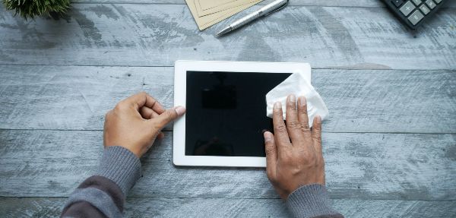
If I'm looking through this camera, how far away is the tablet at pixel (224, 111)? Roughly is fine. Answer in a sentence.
The camera is 43 in from the tablet at pixel (224, 111).

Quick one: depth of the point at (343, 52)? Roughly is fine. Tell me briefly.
Roughly 44 in from the viewpoint.

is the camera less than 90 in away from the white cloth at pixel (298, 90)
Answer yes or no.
yes

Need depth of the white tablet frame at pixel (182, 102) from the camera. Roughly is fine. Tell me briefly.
Somewhere near 43 in.

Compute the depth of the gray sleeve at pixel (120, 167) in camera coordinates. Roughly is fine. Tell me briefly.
Roughly 41 in from the viewpoint.

